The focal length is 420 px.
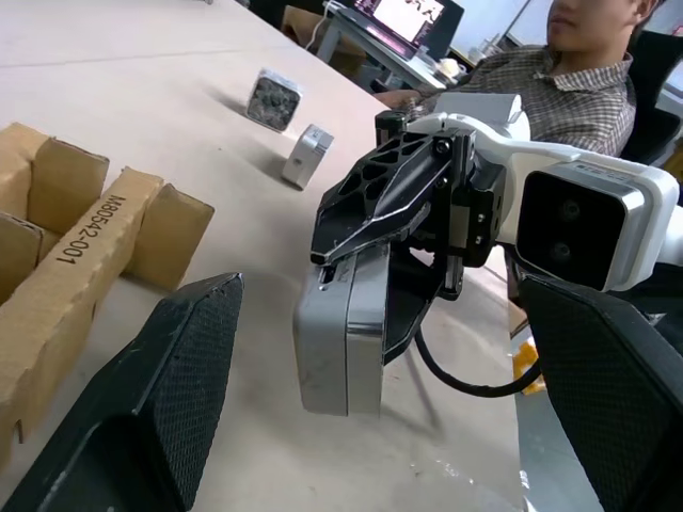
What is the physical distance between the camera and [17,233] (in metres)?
0.123

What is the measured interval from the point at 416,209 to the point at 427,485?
5.28 inches

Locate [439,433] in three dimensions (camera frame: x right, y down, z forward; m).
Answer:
(0.051, 0.090, 0.217)

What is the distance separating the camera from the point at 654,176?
0.447ft

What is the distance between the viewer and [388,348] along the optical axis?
0.444 ft

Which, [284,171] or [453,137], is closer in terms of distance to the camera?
[453,137]

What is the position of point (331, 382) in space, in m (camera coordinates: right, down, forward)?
(-0.003, 0.032, 0.109)

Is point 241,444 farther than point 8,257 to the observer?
Yes

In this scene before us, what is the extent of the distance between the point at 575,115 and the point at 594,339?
956 mm

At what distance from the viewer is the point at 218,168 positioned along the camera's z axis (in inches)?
11.58

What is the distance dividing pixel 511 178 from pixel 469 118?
1.25 inches

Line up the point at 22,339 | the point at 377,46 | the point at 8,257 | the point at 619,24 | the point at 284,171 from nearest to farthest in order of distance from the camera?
the point at 22,339 < the point at 8,257 < the point at 284,171 < the point at 619,24 < the point at 377,46

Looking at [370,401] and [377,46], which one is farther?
[377,46]

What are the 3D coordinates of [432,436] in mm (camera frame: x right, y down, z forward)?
(47, 90, 213)

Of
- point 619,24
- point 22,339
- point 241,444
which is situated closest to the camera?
point 22,339

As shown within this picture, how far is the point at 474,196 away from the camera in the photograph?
0.156m

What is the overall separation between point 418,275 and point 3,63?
0.939ft

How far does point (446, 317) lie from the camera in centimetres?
30.4

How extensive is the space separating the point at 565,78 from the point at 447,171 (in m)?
0.904

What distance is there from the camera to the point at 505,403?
0.868 ft

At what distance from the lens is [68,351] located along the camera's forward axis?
0.133m

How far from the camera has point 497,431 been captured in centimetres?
24.2

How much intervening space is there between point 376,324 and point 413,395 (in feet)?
0.470
